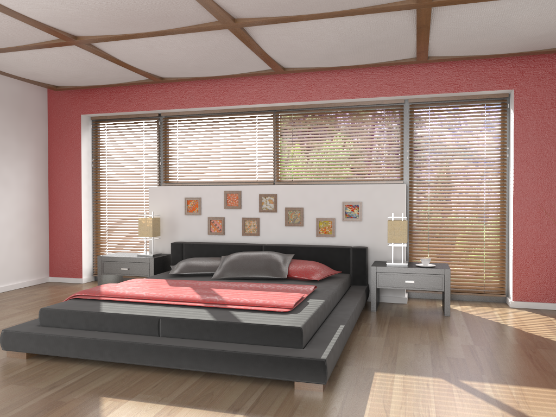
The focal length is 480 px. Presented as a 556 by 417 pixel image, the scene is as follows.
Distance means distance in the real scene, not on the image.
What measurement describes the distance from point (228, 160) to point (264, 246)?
119 cm

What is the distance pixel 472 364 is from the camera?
305 centimetres

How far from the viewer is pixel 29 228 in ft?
19.1

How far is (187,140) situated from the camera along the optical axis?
5.78 m

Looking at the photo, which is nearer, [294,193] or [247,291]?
[247,291]

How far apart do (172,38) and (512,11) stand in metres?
2.55

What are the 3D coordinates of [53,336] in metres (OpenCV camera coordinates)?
(-1.43, 0.82, 3.07)

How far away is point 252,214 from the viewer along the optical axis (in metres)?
5.27

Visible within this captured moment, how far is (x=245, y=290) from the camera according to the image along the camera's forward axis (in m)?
3.77

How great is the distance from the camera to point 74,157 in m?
6.01

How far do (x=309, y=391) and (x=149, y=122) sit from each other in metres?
4.24

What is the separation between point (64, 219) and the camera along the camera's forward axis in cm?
607

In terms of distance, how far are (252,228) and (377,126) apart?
1.74 metres

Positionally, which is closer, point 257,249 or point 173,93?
point 257,249

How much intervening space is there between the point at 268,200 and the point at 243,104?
1.12m

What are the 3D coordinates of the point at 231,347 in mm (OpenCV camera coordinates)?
(-270, 807, 2802)

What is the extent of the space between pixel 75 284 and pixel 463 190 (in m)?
4.64

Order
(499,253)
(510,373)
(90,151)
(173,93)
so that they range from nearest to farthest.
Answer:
(510,373)
(499,253)
(173,93)
(90,151)

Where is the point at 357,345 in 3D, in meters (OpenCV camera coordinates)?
(0.57, 0.98, 3.45)

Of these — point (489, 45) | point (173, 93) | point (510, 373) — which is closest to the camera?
point (510, 373)

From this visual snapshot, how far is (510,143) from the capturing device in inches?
189

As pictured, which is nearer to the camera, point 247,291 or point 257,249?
point 247,291

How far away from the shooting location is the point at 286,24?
143 inches
